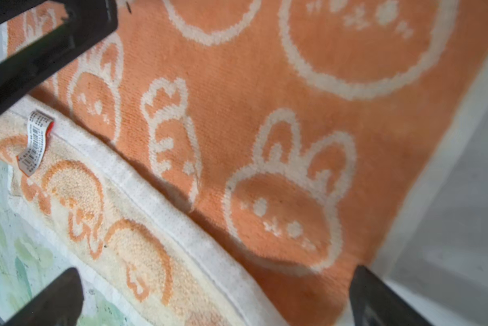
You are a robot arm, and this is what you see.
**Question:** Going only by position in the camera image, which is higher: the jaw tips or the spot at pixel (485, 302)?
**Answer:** In the camera image, the jaw tips appear higher than the spot at pixel (485, 302).

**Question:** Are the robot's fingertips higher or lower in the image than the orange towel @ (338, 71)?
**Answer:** The robot's fingertips are lower in the image.

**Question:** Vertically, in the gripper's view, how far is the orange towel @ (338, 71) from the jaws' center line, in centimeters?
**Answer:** Target offset 6.1 cm up.

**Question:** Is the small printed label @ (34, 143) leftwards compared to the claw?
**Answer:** Yes.

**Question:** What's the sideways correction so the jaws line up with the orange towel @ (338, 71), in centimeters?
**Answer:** Close to 4.3 cm to the right.

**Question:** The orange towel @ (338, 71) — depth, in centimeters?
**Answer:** Its depth is about 9.3 cm.

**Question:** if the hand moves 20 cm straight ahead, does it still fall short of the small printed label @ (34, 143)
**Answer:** No.

